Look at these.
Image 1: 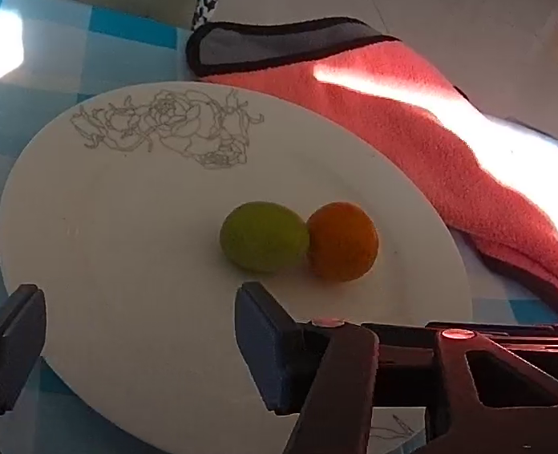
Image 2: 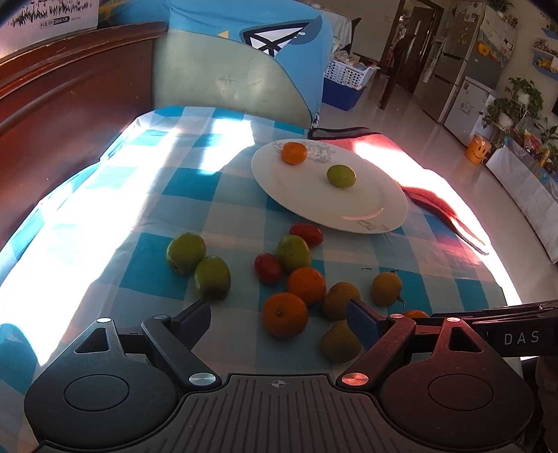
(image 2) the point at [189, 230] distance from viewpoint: 23 cm
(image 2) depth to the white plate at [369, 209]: 30 cm
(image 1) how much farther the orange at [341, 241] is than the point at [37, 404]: 7 cm
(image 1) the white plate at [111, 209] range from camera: 24 cm
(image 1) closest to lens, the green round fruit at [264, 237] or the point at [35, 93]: the green round fruit at [264, 237]
